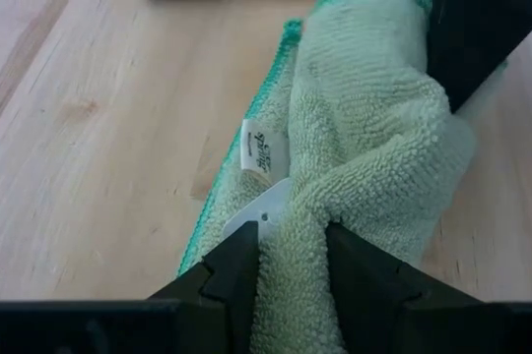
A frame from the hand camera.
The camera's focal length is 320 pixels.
If this photo were rotated a quarter turn anticlockwise, which part would the light green towel located at [350, 96] end up in, bottom or top? top
For someone being photographed and looking back at this camera, is the light green towel located at [350, 96] on their right or left? left
